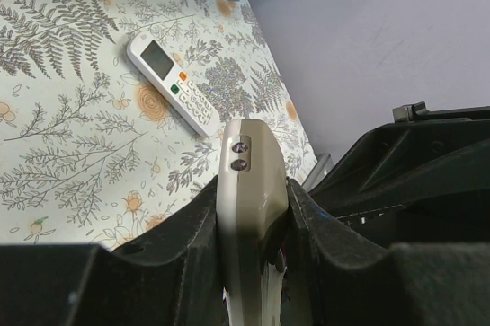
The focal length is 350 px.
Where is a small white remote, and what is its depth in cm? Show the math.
Position in the image: (146, 53)
Edges: (133, 38), (217, 131)
Apparent span = √((217 − 133)² + (131 − 38)²) = 125 px
True span ≈ 14.6 cm
Distance from the camera = focal length × true span / apparent span = 350 × 14.6 / 125 = 40.9 cm
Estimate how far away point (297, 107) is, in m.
0.784
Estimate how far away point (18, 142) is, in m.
0.265
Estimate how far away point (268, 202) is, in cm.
10.0
